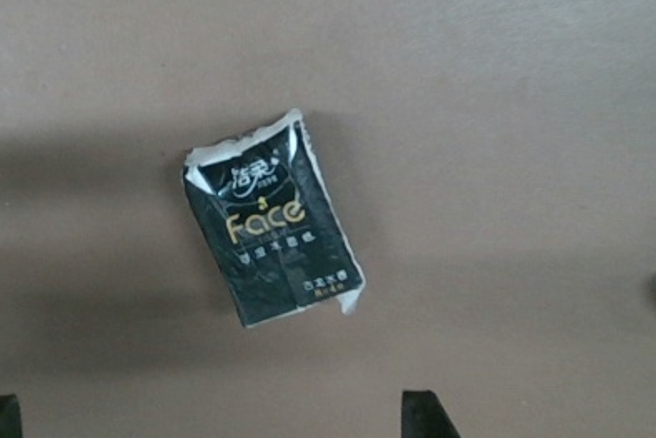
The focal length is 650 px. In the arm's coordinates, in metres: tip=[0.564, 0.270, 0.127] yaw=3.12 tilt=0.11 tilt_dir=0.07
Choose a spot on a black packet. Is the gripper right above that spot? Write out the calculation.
Black packet: pixel (257, 195)
Going straight down, the gripper lands at: (251, 291)
Offset right in the image ≈ 0.003 m
Offset up in the image ≈ 0.038 m
Image right, in the arm's axes = (cos(yaw), sin(yaw)) = (cos(3.12), sin(3.12)) = (-1.000, 0.022)
Image up, in the arm's axes = (-sin(yaw), cos(yaw)) = (-0.022, -1.000)
Move = offset right × image right + offset up × image up = 0.003 × (-1.000, 0.022) + 0.038 × (-0.022, -1.000) = (-0.004, -0.038) m
Target = tip + move = (0.564, 0.270) + (-0.004, -0.038) = (0.560, 0.232) m
Length of the move = √((-0.004)² + (-0.038)²) = 0.038 m
Lined up (within 0.02 m)? 0.038 ≥ 0.02, so no
